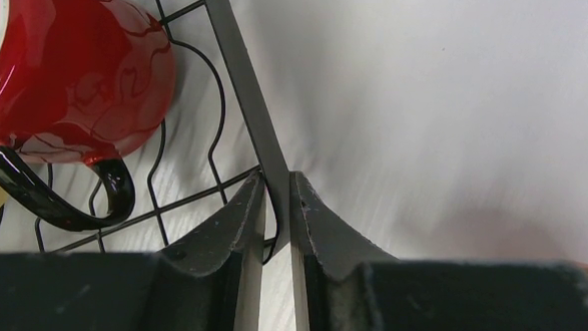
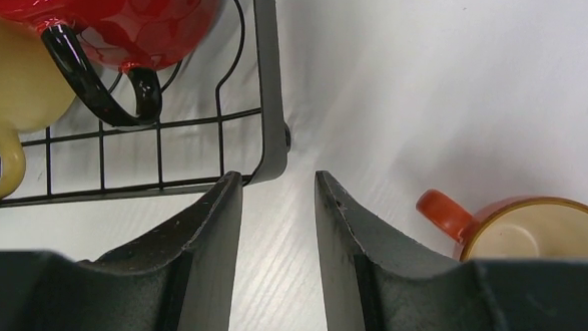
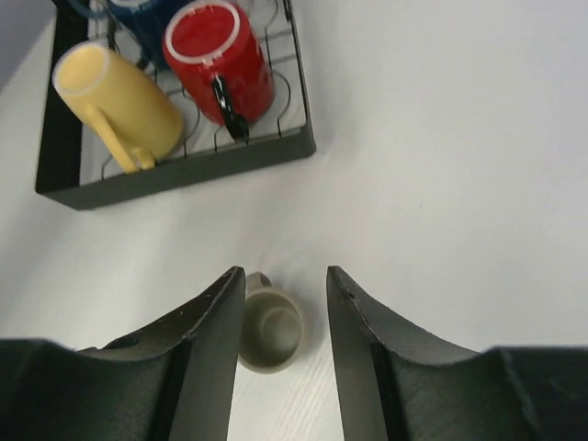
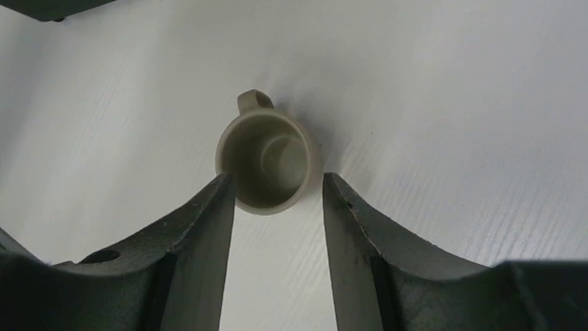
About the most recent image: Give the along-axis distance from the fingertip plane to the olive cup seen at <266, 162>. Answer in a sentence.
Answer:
Along where the gripper points, the separation between its tips and the olive cup seen at <266, 162> is 8.8 centimeters.
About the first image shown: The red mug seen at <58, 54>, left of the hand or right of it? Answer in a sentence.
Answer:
Relative to my fingers, the red mug seen at <58, 54> is on my left.
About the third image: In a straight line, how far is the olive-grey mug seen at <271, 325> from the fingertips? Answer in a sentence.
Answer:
The gap between the jaw tips and the olive-grey mug seen at <271, 325> is about 19.8 centimeters.
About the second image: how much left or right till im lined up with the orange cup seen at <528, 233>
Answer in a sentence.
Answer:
With respect to the gripper tips, the lateral displacement of the orange cup seen at <528, 233> is 12.0 centimeters to the right.
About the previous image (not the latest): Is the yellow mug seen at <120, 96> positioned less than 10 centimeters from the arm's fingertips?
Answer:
no
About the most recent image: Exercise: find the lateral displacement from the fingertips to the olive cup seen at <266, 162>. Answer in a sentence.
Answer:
The off-center distance of the olive cup seen at <266, 162> from the gripper centerline is 1.2 centimeters to the left.
